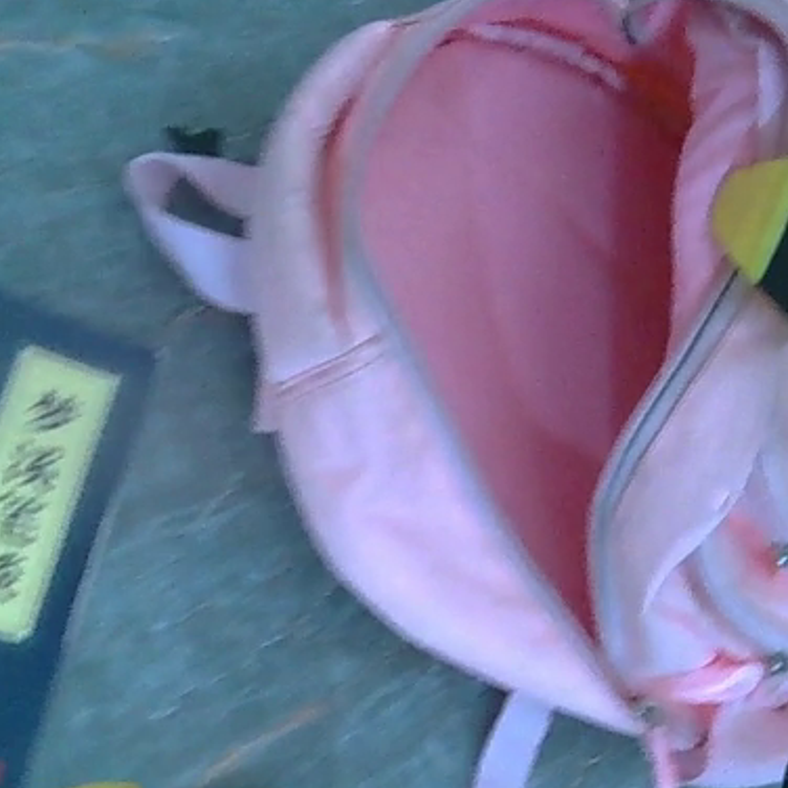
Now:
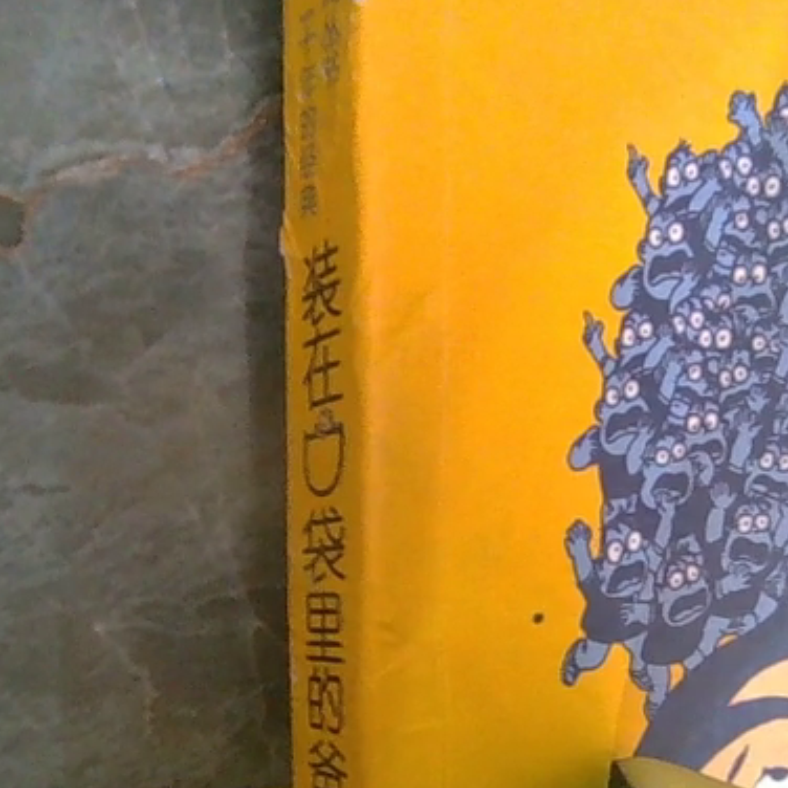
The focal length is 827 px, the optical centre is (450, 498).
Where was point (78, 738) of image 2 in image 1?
out of view
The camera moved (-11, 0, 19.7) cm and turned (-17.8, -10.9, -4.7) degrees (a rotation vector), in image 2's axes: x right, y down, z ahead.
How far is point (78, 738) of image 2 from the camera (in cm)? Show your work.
In image 1: out of view, so can't triangulate
Estimated depth ≈ 8.0 cm
